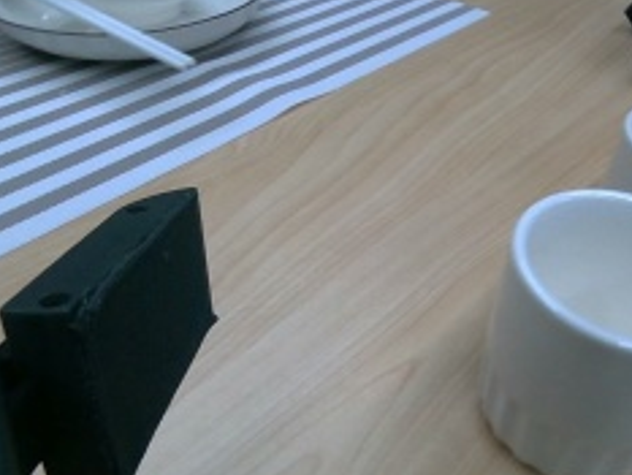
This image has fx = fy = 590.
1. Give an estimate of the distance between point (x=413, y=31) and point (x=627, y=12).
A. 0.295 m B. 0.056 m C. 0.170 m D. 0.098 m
C
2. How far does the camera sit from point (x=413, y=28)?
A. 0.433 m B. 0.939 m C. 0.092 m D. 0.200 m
A
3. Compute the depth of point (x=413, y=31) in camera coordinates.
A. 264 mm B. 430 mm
B
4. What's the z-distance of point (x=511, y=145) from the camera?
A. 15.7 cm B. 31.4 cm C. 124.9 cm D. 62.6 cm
B
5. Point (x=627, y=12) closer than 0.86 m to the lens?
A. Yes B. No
A
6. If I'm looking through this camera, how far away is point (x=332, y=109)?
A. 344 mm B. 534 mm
A
